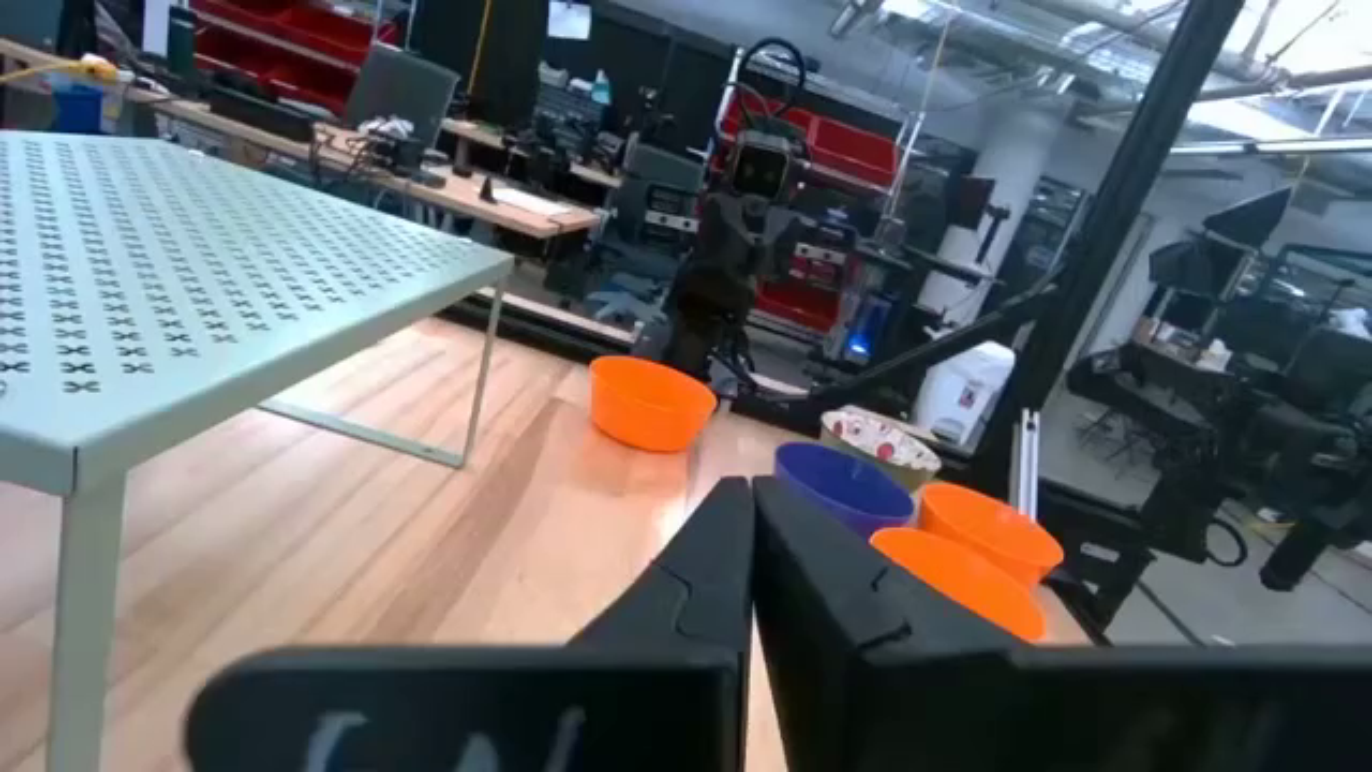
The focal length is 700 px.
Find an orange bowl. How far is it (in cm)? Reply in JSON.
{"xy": [650, 419], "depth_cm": 59.6}
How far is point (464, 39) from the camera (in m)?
3.257
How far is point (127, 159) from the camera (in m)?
0.369
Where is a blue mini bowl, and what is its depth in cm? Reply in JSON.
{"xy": [841, 481], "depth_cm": 62.0}
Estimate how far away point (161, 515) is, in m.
0.349
